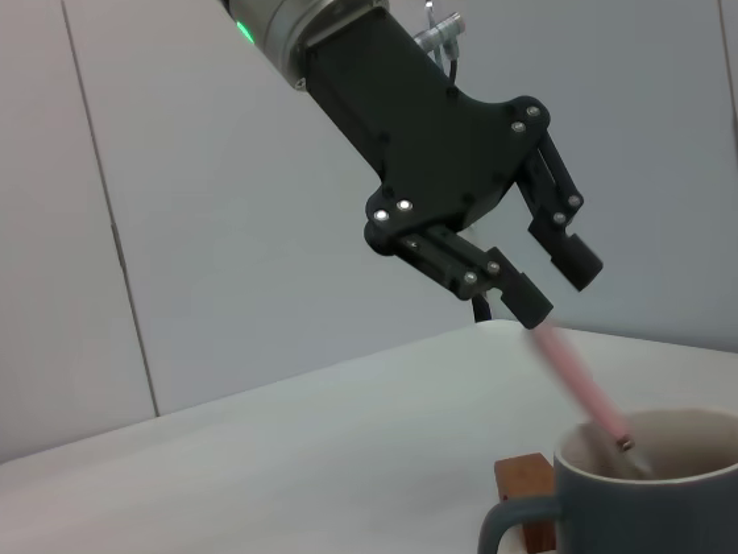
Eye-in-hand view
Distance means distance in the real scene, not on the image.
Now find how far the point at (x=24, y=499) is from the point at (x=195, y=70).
18.0 inches

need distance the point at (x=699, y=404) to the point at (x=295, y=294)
18.8 inches

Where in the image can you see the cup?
(x=672, y=533)

